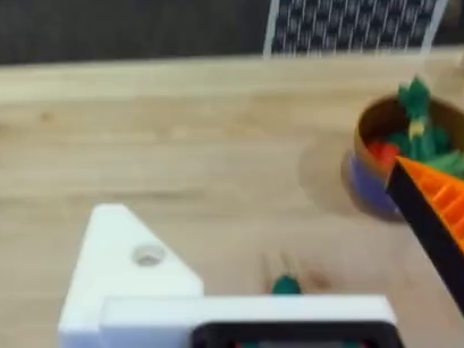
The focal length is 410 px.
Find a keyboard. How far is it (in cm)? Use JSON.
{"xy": [354, 6], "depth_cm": 160.0}
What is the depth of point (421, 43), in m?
1.604
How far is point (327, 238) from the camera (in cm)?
48.7
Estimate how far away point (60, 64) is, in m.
2.276
